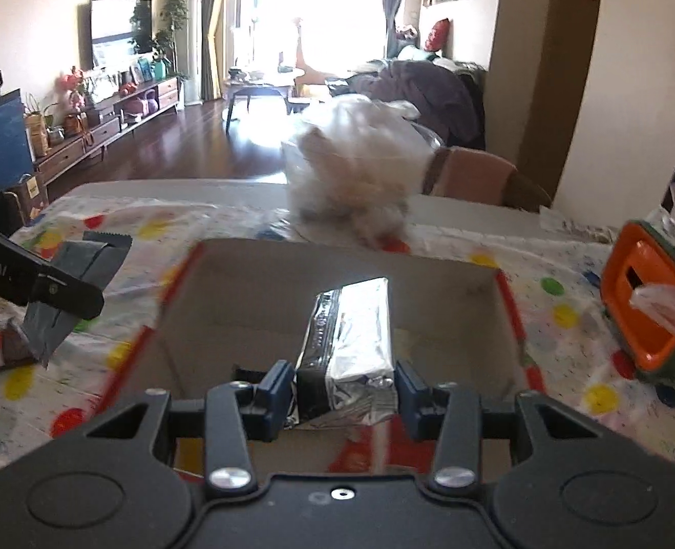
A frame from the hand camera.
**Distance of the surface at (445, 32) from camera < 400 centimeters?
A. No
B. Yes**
B

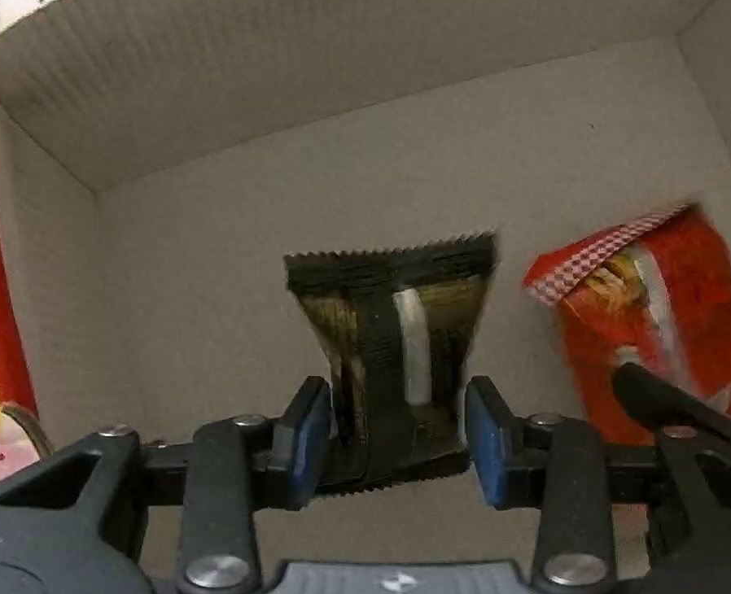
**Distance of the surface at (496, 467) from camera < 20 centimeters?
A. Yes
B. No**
A

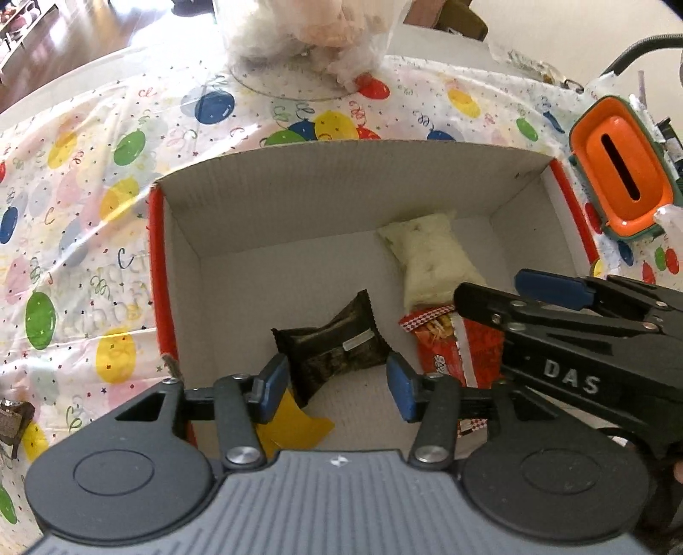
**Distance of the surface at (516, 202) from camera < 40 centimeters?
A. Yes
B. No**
A

